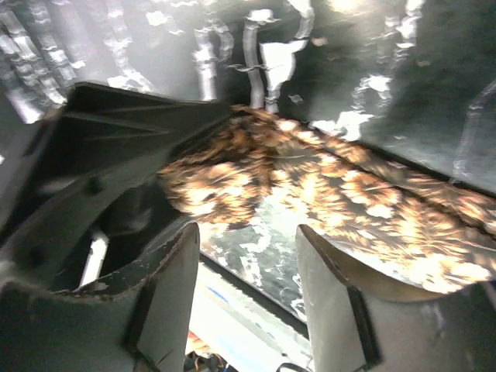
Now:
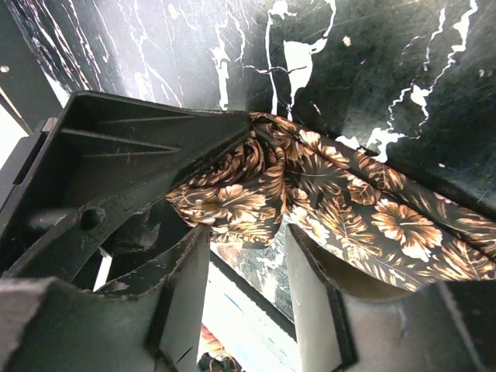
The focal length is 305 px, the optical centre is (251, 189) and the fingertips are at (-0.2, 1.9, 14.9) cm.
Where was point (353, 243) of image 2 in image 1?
[329, 213]
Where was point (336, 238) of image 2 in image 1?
[314, 211]
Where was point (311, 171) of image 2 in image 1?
[288, 154]
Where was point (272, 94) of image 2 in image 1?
[250, 91]
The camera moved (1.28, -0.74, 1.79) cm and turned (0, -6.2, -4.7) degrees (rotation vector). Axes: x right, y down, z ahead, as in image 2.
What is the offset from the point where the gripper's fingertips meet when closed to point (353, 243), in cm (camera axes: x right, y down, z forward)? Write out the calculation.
Same point in image 1: (329, 213)
Lens distortion: small
Without the rotation = (329, 213) rotated by (0, 6.2, 4.7) degrees = (363, 222)
Parallax in y = 222 − 243 = -21 px
Pixels from centre = 222 − 189 = 33 px
Depth = (focal length × move down − pixels from centre × move ahead) / parallax = (305 × (-0.74) − 33 × 1.79) / (-21) = (-225.7 − 59.07) / (-21) = -284.77 / (-21) = 13.6 cm
Right of the camera = (x − centre x) × depth / focal length = (353 − 251) × 13.6 / 305 = 4.5 cm
Down from the camera = (y − centre y) × depth / focal length = (243 − 189) × 13.6 / 305 = 2.4 cm
Offset = (right, down, depth) − fingertips = (4.5, 2.4, 13.6) − (-0.2, 1.9, 14.9) = (4.7, 0.5, -1.3) cm
Would the fingertips close on that exact spot? maybe
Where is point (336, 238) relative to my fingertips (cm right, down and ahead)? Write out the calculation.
Same point in image 1: (314, 211)
Lens distortion: small
Without the rotation = (314, 211) rotated by (0, 6.2, 4.7) degrees = (347, 218)
Parallax in y = 218 − 238 = -20 px
Pixels from centre = 218 − 189 = 29 px
Depth = (focal length × move down − pixels from centre × move ahead) / parallax = (305 × (-0.74) − 29 × 1.79) / (-20) = (-225.7 − 51.91) / (-20) = -277.61 / (-20) = 13.9 cm
Right of the camera = (x − centre x) × depth / focal length = (336 − 251) × 13.9 / 305 = 3.9 cm
Down from the camera = (y − centre y) × depth / focal length = (238 − 189) × 13.9 / 305 = 2.2 cm
Offset = (right, down, depth) − fingertips = (3.9, 2.2, 13.9) − (-0.2, 1.9, 14.9) = (4.1, 0.3, -1.0) cm
Would the fingertips close on that exact spot? maybe
